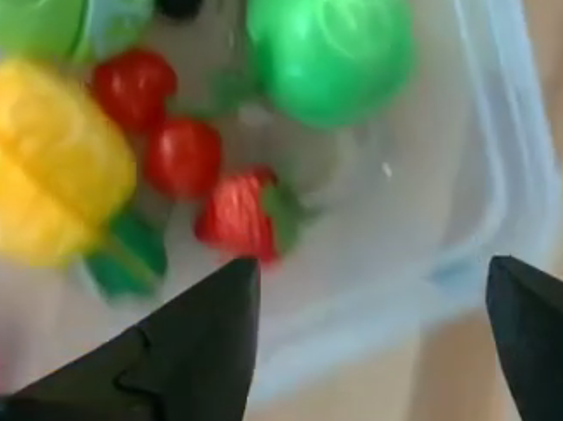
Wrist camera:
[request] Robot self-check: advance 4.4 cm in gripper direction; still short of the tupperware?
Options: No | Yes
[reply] Yes
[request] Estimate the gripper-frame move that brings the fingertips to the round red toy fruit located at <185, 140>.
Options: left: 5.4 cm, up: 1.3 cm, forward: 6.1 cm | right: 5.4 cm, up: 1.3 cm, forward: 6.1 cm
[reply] left: 5.4 cm, up: 1.3 cm, forward: 6.1 cm
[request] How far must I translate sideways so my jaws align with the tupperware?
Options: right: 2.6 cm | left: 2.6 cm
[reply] right: 2.6 cm
